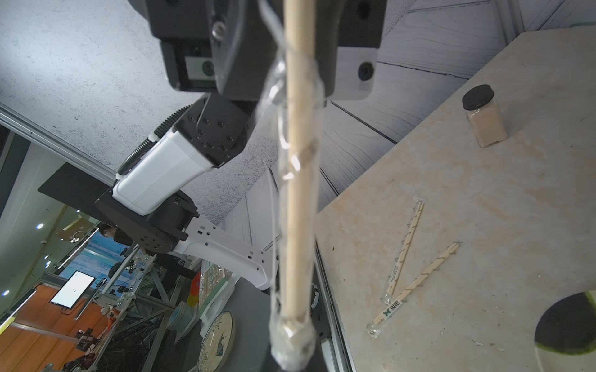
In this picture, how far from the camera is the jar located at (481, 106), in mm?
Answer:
360
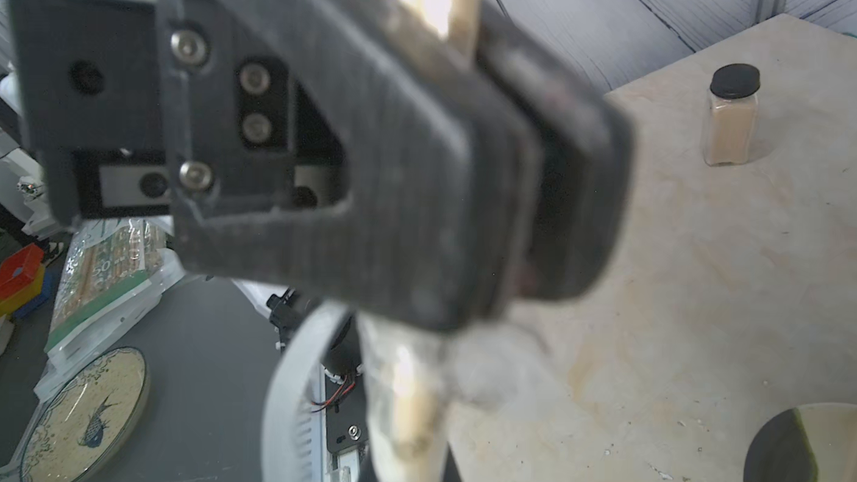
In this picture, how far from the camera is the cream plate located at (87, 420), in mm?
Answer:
548
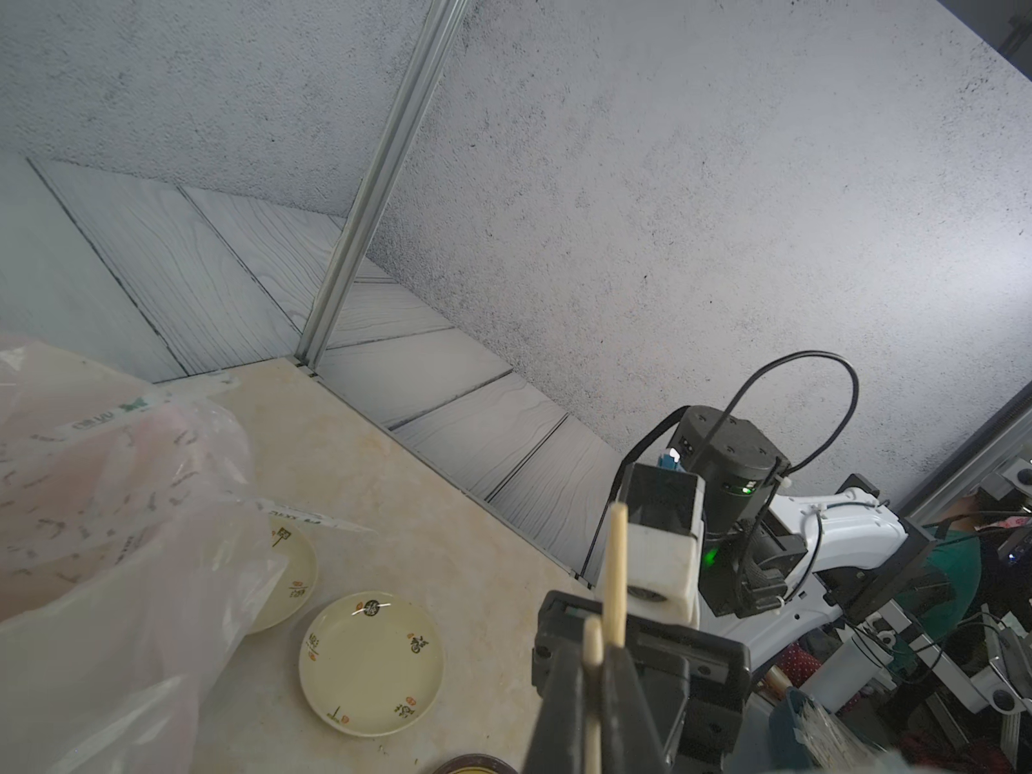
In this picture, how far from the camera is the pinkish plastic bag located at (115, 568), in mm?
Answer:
192
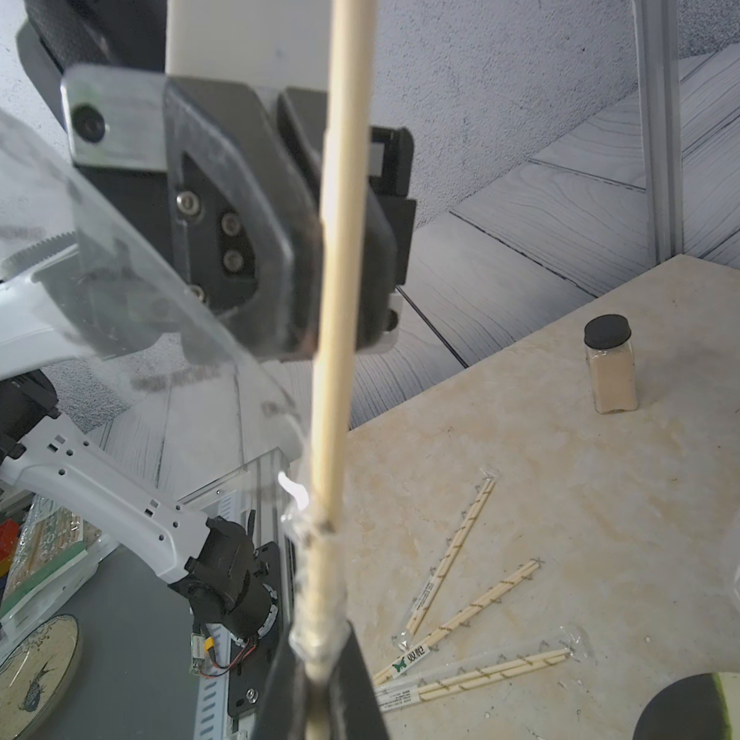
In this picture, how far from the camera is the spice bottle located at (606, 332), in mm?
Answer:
446
